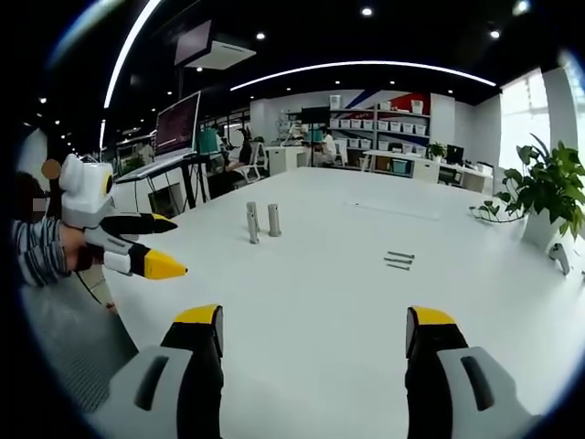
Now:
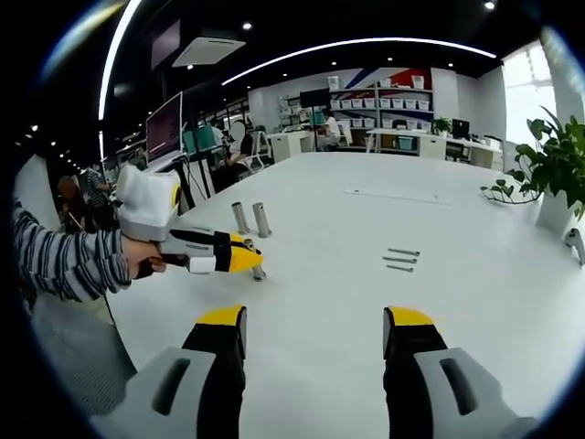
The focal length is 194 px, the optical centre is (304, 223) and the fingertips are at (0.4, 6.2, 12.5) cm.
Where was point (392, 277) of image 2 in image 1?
[392, 276]
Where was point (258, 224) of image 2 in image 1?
[270, 224]
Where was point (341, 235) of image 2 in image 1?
[345, 239]
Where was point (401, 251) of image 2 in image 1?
[399, 254]
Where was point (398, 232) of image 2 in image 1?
[396, 240]
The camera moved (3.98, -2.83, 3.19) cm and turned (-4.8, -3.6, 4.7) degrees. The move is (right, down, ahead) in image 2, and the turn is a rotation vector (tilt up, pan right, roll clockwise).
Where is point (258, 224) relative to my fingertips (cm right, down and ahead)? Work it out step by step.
Same point in image 1: (270, 224)
Lens distortion: small
Without the rotation = (270, 224) rotated by (4.8, 3.6, -4.7) degrees = (282, 210)
Disparity in x = 282 - 258 = 24 px
Pixels from centre = 282 - 304 = -22 px
Depth = (focal length · move right - pixels from centre · move ahead) / disparity = (194 · 3.98 - (-22) · 3.19) / 24 = (772.12 - (-70.18)) / 24 = 842.3 / 24 = 35.1 cm
Right of the camera ≈ -8.5 cm
Down from the camera ≈ 0.1 cm
From the fingertips = (right, down, depth) - fingertips = (-8.5, 0.1, 35.1) - (0.4, 6.2, 12.5) = (-8.9, -6.1, 22.6) cm
Would closing now pinch that exact spot? no
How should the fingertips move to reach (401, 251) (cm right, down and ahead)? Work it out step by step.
Same point in image 1: (399, 254)
Lens distortion: small
Without the rotation = (399, 254) rotated by (4.8, 3.6, -4.7) degrees = (415, 230)
Disparity in y = 230 - 251 = -21 px
Pixels from centre = 230 - 223 = 7 px
Depth = (focal length · move down - pixels from centre · move ahead) / disparity = (194 · (-2.83) - 7 · 3.19) / (-21) = (-549.02 - 22.33) / (-21) = -571.35 / (-21) = 27.2 cm
Right of the camera ≈ 15.1 cm
Down from the camera ≈ 4.2 cm
From the fingertips = (right, down, depth) - fingertips = (15.1, 4.2, 27.2) - (0.4, 6.2, 12.5) = (14.7, -2.0, 14.7) cm
Would closing now pinch that exact spot? no
